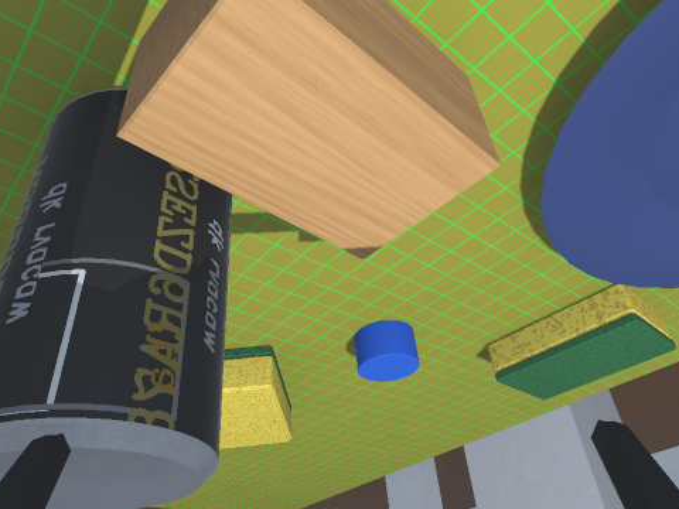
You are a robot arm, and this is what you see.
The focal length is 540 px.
The spot at 355,431 has a depth from the camera of 48.8 centimetres.
From where the picture was taken, the spot at 528,215 is about 26.0 centimetres away.
Seen from the camera, the cylinder located at 386,351 lies at a depth of 31.7 centimetres.
Relative to the camera, the sponge located at 253,399 is deeper than the block located at 310,112 by 19.5 centimetres.
The can located at 101,325 lies at roughly 12.9 centimetres from the camera.
